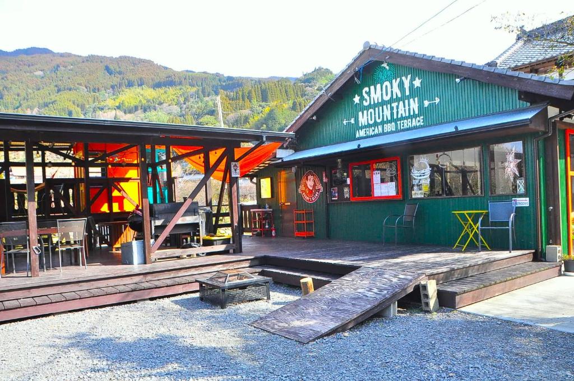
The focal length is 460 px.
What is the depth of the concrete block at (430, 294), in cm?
505.1
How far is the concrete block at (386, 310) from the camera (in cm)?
497.7
